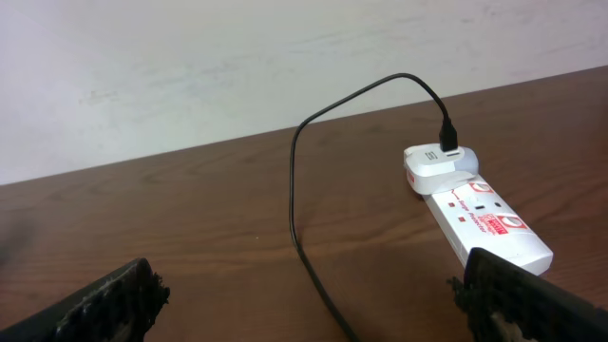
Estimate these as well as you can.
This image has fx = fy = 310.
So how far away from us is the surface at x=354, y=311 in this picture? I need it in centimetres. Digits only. 25.9
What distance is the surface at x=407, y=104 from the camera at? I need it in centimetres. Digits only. 59.6
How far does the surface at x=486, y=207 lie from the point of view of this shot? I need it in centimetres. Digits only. 29.3
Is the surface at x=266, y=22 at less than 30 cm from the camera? No.
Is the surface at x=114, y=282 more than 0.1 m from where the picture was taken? No.
